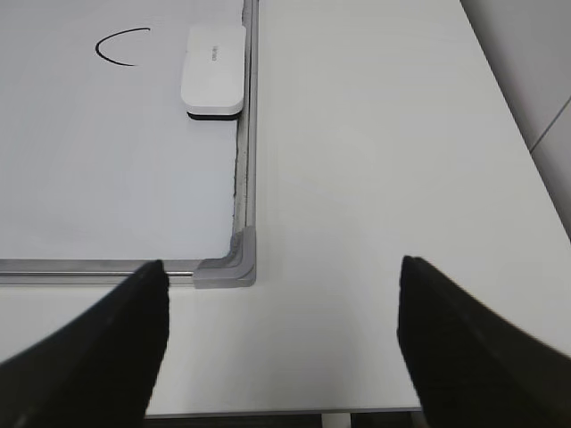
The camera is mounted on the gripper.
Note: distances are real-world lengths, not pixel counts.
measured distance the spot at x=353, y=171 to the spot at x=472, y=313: 33.5 cm
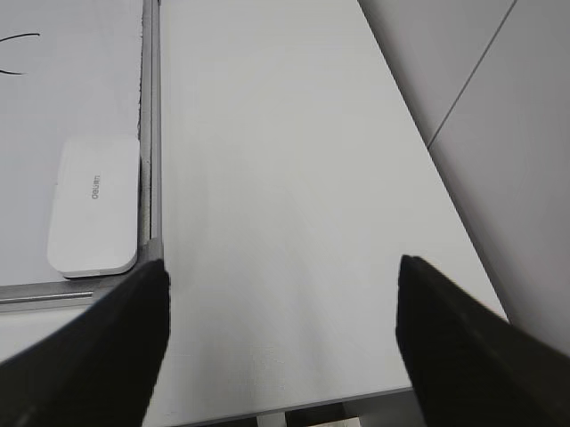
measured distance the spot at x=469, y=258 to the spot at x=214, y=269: 23.0 cm
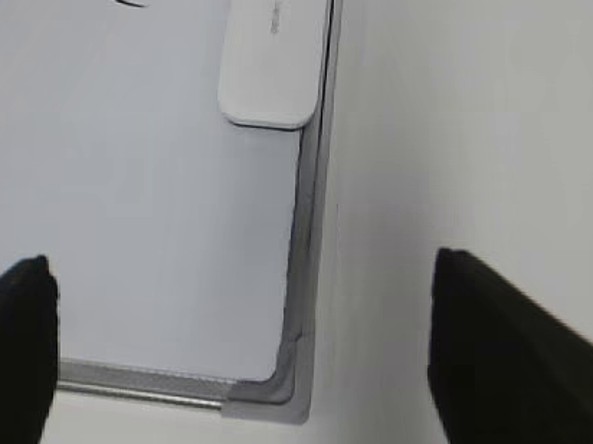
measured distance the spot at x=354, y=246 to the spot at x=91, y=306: 15.9 cm
